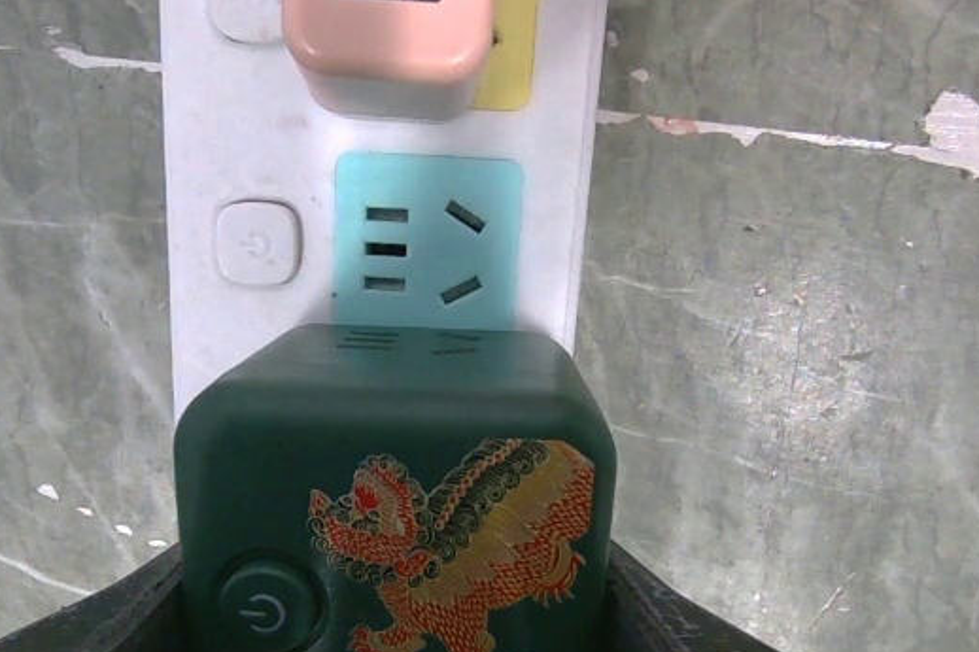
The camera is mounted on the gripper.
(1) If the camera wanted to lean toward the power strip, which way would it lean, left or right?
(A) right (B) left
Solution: (B)
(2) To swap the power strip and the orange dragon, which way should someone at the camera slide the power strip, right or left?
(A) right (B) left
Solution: (A)
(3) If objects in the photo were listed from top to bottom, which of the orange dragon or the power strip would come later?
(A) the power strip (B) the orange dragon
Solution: (B)
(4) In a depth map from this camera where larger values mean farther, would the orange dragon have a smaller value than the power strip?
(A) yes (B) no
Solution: (A)
